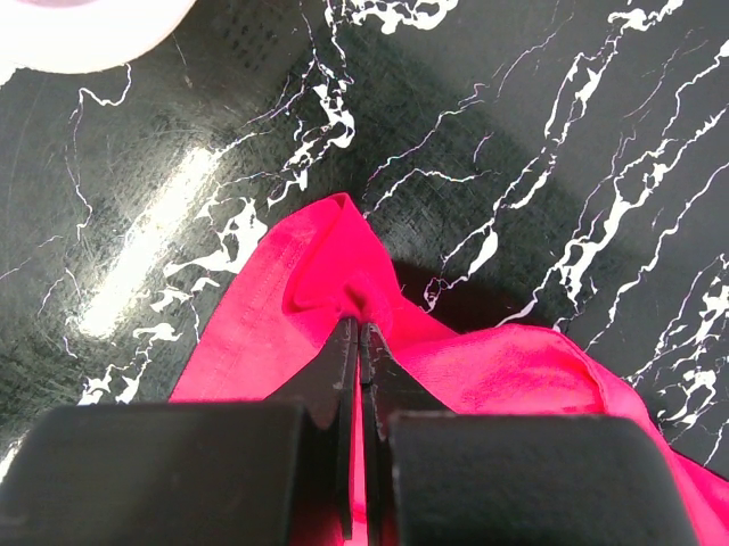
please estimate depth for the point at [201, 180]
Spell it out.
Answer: Twenty-one centimetres
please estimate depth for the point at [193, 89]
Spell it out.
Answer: Twenty centimetres
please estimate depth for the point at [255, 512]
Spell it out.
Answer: Three centimetres
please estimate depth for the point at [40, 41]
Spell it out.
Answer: Ten centimetres
